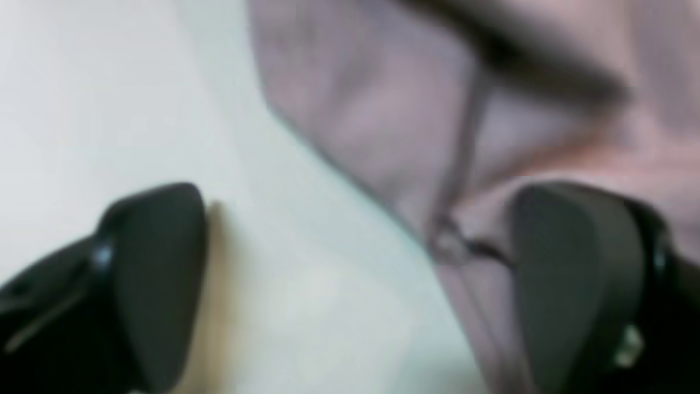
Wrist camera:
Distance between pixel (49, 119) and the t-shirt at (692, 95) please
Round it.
6 inches
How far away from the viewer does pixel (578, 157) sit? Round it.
5 inches
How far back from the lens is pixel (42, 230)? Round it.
4 inches
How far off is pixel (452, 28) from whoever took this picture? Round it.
4 inches
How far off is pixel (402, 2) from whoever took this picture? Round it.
4 inches
